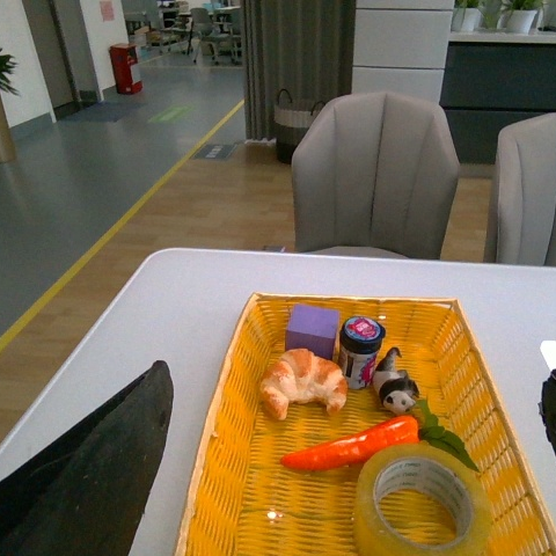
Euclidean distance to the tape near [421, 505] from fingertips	0.389 m.
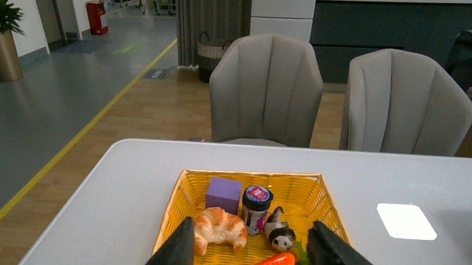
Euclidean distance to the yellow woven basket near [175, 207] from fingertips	0.444 m.
